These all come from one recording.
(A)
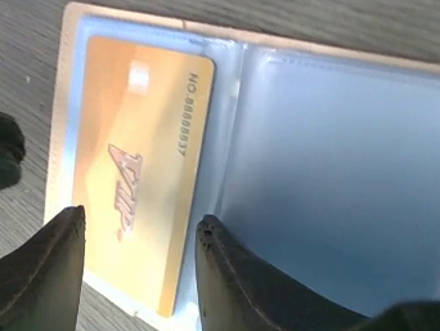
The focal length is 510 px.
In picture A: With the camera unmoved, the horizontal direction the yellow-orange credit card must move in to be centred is right.
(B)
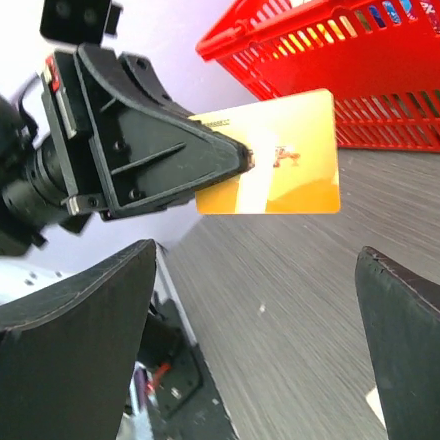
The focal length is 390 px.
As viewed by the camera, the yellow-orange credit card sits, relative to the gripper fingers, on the right.
